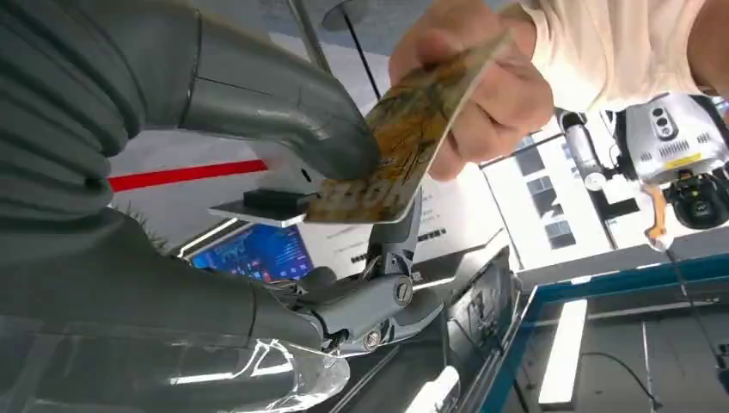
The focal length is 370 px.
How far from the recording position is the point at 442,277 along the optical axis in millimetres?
5362

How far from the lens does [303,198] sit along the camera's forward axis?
42.11 inches
